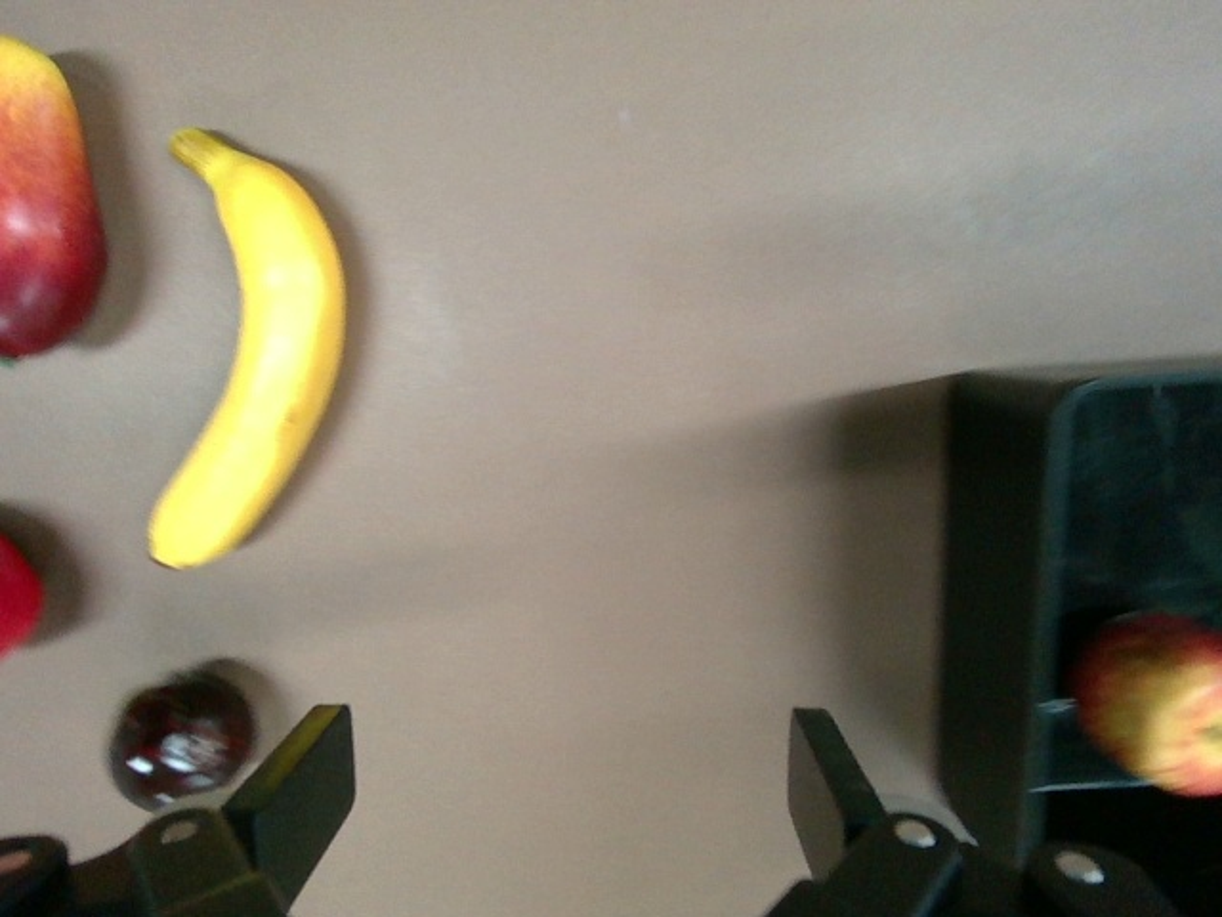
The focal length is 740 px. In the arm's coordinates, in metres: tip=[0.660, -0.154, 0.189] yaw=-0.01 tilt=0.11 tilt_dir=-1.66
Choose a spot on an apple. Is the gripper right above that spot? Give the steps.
Apple: pixel (1148, 673)
Where the gripper would land: (598, 519)
Offset right in the image ≈ 0.235 m
Offset up in the image ≈ -0.060 m
Image right, in the arm's axes = (cos(yaw), sin(yaw)) = (cos(-0.01), sin(-0.01)) = (1.000, -0.010)
Image up, in the arm's axes = (-sin(yaw), cos(yaw)) = (0.010, 1.000)
Move = offset right · image right + offset up · image up = 0.235 · (1.000, -0.010) + (-0.060) · (0.010, 1.000) = (0.234, -0.062) m
Goal = tip + move = (0.660, -0.154) + (0.234, -0.062) = (0.894, -0.216) m
Distance to move = √(0.234² + (-0.062)²) = 0.242 m
Lined up (within 0.02 m)? 0.242 ≥ 0.02, so no
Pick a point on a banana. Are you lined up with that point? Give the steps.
Banana: pixel (243, 457)
Where the gripper would land: (598, 519)
Offset right in the image ≈ -0.146 m
Offset up in the image ≈ 0.039 m
Image right, in the arm's axes = (cos(yaw), sin(yaw)) = (cos(-0.01), sin(-0.01)) = (1.000, -0.010)
Image up, in the arm's axes = (-sin(yaw), cos(yaw)) = (0.010, 1.000)
Move = offset right · image right + offset up · image up = -0.146 · (1.000, -0.010) + 0.039 · (0.010, 1.000) = (-0.146, 0.040) m
Goal = tip + move = (0.660, -0.154) + (-0.146, 0.040) = (0.514, -0.114) m
Distance to move = √((-0.146)² + 0.040²) = 0.151 m
Lined up (within 0.02 m)? 0.151 ≥ 0.02, so no
